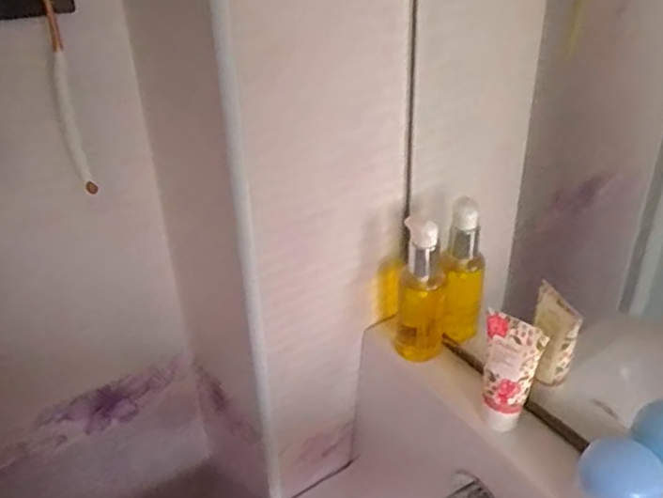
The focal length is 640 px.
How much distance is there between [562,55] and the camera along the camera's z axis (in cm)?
81.1

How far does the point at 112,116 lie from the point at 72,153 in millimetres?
56

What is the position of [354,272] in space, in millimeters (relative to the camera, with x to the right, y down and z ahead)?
(22, 22, 621)

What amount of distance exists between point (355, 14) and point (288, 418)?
0.396 meters

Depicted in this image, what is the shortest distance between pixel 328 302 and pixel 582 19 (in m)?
0.495

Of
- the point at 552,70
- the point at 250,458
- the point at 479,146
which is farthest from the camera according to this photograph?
the point at 250,458

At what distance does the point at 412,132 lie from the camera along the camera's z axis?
574mm

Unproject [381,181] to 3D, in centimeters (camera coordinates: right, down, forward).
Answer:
(4.5, -6.0, 58.0)

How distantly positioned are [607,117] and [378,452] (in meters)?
0.685

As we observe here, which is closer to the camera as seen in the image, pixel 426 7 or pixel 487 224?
pixel 426 7

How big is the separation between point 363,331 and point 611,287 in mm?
817

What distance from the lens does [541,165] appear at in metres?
0.926

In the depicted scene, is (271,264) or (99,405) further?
(99,405)

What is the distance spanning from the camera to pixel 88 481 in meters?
0.798

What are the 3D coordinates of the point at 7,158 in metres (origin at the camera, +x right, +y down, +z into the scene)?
(-0.240, -0.067, 0.477)

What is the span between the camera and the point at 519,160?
0.687 m

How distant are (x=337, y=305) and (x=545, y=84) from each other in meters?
0.423

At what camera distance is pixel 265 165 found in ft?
1.628

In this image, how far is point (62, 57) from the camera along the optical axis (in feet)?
1.514

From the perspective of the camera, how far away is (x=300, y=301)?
0.599 metres

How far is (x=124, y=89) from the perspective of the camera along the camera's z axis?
570mm

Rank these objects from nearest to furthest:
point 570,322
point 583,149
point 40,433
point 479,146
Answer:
point 570,322 < point 479,146 < point 40,433 < point 583,149

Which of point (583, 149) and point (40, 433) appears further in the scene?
point (583, 149)
